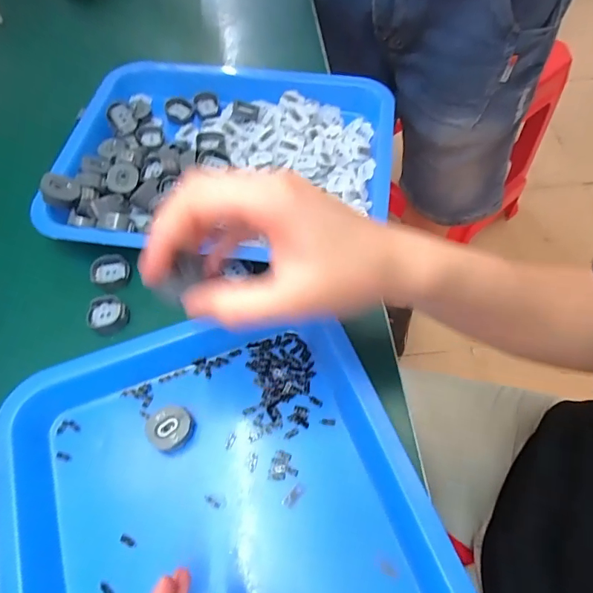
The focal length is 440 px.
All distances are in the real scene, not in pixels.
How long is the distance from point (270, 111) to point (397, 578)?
384 millimetres

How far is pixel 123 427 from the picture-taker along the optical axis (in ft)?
0.95

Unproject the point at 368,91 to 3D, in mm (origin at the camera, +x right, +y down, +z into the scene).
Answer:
(69, -198, 422)

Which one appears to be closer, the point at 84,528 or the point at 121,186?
the point at 84,528

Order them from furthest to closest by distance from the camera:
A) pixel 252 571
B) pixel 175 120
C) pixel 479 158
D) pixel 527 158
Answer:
1. pixel 527 158
2. pixel 479 158
3. pixel 175 120
4. pixel 252 571

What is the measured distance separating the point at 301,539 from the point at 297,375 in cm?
10.0

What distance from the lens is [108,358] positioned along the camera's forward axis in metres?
0.29

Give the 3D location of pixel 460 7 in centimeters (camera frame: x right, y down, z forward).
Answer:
(17.3, -30.5, 46.4)

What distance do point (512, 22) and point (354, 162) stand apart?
27.1 cm

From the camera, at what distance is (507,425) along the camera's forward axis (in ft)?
1.47

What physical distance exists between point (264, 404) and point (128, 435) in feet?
0.30

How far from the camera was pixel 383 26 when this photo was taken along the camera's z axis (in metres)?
0.53

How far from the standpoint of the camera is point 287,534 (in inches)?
10.23

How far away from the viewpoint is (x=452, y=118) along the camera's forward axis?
0.57 metres

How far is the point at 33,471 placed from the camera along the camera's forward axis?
0.905 feet

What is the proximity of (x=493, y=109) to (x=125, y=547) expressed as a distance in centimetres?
58.9

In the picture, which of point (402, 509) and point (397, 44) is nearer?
point (402, 509)

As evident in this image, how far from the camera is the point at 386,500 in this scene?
0.869 feet

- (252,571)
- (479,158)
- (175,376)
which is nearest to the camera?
(252,571)

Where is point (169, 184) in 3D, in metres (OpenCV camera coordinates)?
(-0.104, -0.092, 0.360)

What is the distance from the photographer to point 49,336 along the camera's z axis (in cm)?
62.1

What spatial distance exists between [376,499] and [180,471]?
123mm

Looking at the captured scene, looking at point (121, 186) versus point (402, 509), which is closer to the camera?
point (402, 509)
